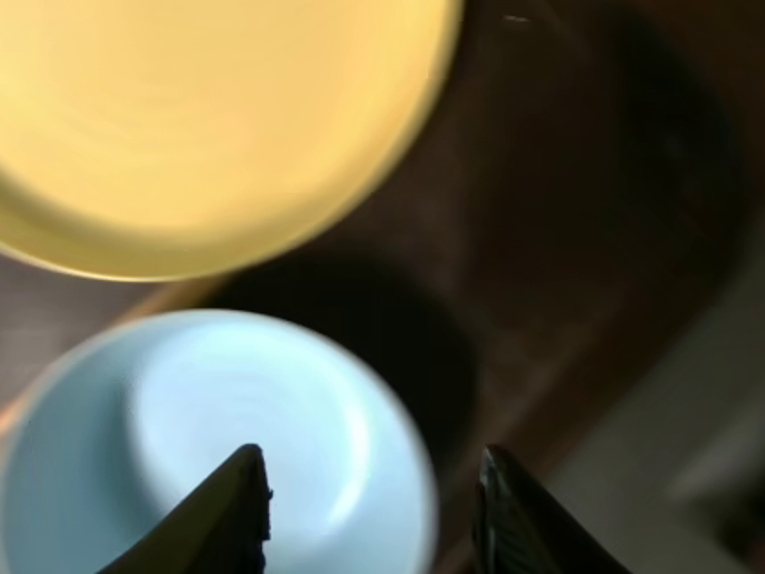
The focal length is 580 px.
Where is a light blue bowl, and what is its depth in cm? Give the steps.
Location: (82, 483)
Edge pixels: (0, 458), (427, 458)
Apparent span = 427 − 0 = 427 px
True span ≈ 14.0 cm
Distance = focal length × true span ÷ apparent span = 580 × 14.0 ÷ 427 = 19.0 cm
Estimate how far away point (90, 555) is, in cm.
19.4
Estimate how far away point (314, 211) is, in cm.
18.3
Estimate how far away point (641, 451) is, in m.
0.215
